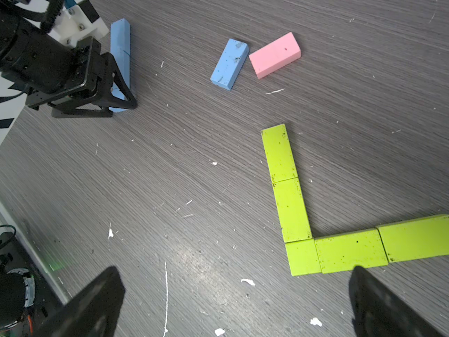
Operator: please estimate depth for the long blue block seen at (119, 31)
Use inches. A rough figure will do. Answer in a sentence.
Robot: From where the picture was taken, the long blue block seen at (119, 31) is about 16 in away.
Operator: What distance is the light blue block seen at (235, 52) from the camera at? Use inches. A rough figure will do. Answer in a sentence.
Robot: The light blue block seen at (235, 52) sits 12 in from the camera.
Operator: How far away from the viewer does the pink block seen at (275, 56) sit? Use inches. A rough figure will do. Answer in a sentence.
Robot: The camera is separated from the pink block seen at (275, 56) by 12 in.
